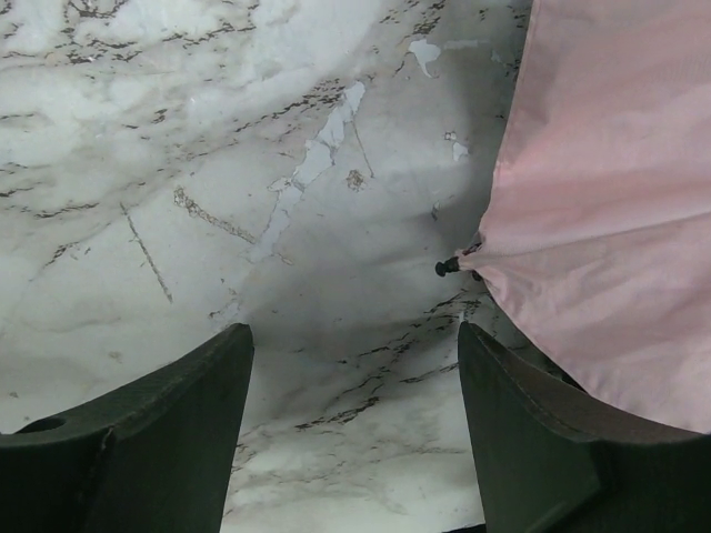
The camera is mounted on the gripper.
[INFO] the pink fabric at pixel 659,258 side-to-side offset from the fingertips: 97 millimeters right
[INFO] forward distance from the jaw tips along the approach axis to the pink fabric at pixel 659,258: 19 millimeters
